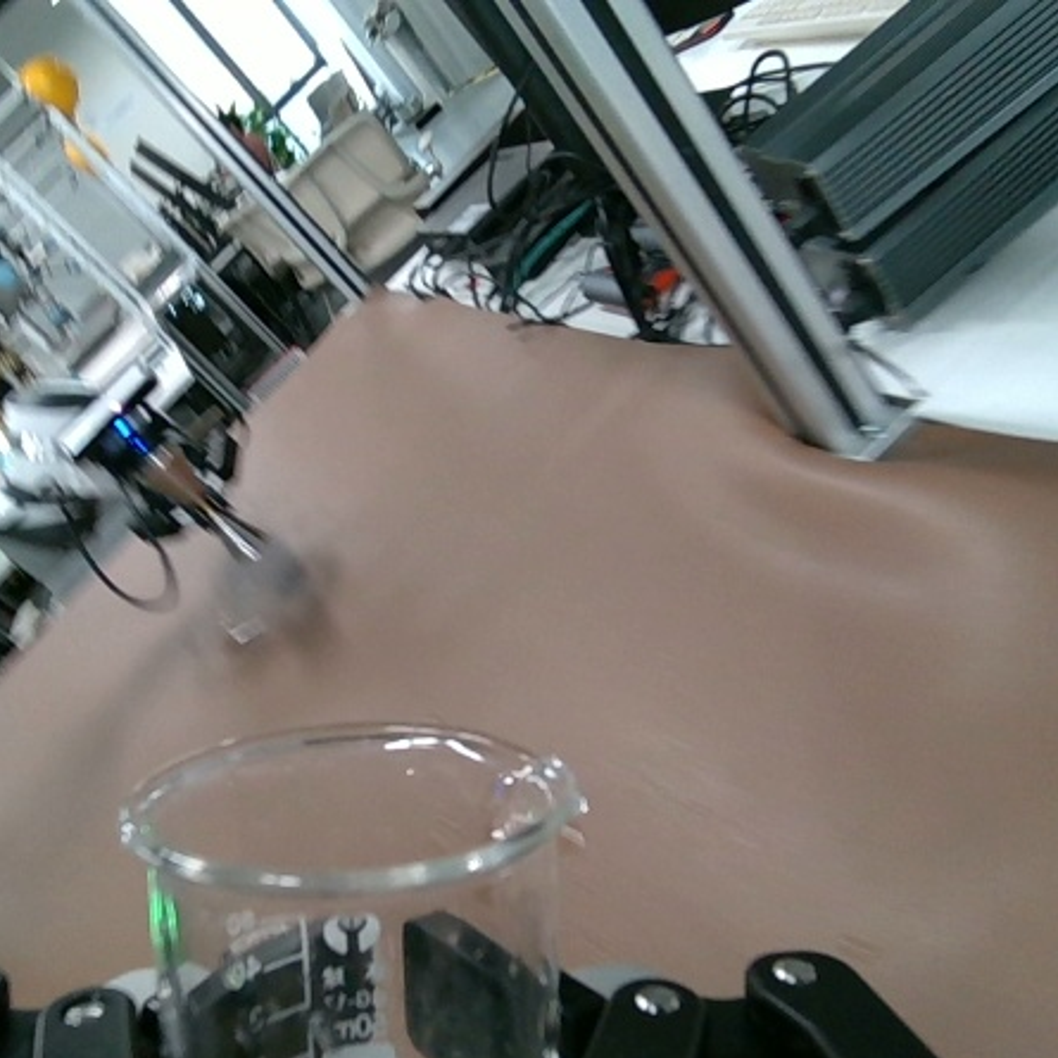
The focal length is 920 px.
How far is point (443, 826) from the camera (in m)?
0.135
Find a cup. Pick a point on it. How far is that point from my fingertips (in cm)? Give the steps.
Where the fingertips would meet: at (396, 909), depth: about 16.4 cm
Cup: at (353, 878), depth: about 9.9 cm
Ahead = object depth - fingertip depth = 9.9 - 16.4 = -6.5 cm
Right of the fingertips: about 0.0 cm
Down from the fingertips: about -2.7 cm
Straight-line distance = sqrt(ahead^2 + right^2 + down^2) = sqrt((-6.5)^2 + 0.0^2 + (-2.7)^2) = 7.0 cm
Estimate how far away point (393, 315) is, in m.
1.376
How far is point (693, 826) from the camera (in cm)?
42.2
